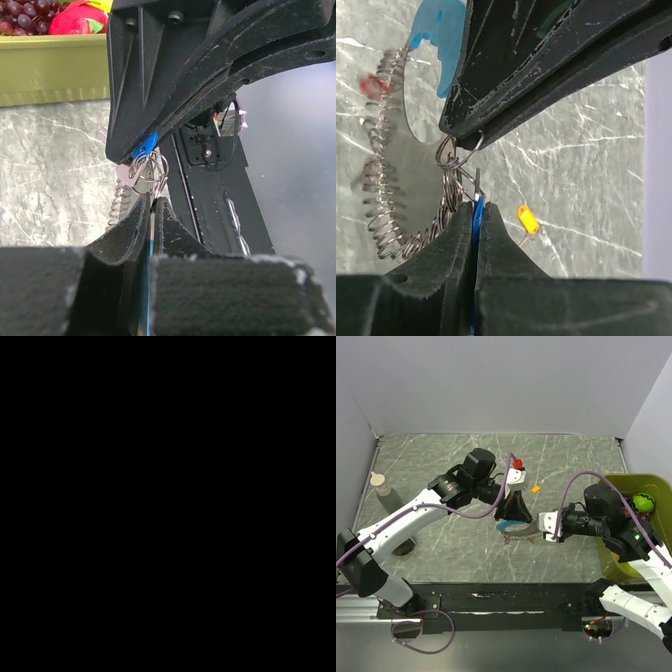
[request] Determine the distance from the surface at 586,82 to the surface at 483,14. [m]
[reply] 0.045
[request] depth from camera for the surface at 586,82
[m]
[reply] 0.123
[request] State how much farther from the camera the surface at 552,140 is than the surface at 362,252. [m]
[reply] 0.191
[request] What is the distance between the surface at 354,174 and the surface at 552,140, measured point to point, in m?
[reply] 0.315
[request] Is it the case that the surface at 378,246 lies farther from the camera than the surface at 483,14? Yes or no?
[reply] Yes.
